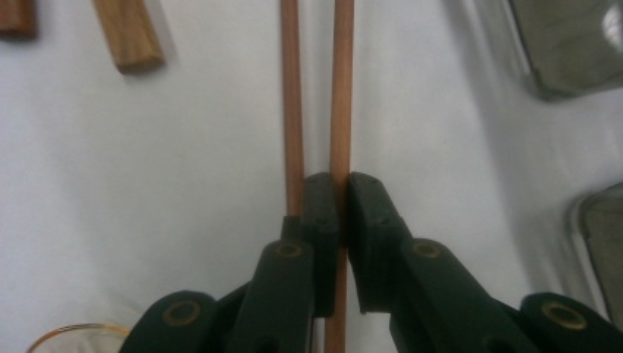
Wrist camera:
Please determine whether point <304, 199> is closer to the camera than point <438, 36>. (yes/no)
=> Yes
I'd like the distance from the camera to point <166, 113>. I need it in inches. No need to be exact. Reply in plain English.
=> Looking through the camera, point <166, 113> is about 5 inches away.
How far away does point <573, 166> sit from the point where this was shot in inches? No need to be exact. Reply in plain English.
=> From the viewpoint of this photo, point <573, 166> is 5 inches away.
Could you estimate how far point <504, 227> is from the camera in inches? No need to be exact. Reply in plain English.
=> The scene depth at point <504, 227> is 5 inches.
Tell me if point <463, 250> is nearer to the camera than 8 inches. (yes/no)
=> Yes
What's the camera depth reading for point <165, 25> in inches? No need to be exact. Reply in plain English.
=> The camera is separated from point <165, 25> by 5 inches.
